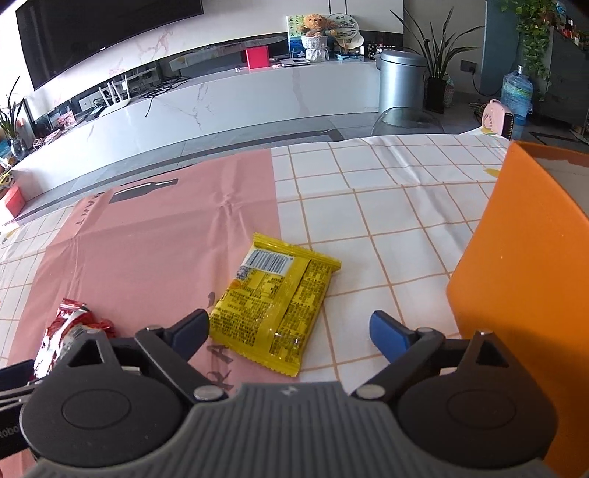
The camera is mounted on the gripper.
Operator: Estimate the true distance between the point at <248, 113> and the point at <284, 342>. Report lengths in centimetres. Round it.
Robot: About 147 centimetres.
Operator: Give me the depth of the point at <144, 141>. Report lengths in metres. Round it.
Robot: About 1.34 metres.
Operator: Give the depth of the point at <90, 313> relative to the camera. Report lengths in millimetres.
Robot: About 181 millimetres.
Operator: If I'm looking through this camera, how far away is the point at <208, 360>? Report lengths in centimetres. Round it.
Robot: About 16 centimetres.
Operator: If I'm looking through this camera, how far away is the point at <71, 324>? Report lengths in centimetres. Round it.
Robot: About 16 centimetres.
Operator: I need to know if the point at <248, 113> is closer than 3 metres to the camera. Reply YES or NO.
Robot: YES.
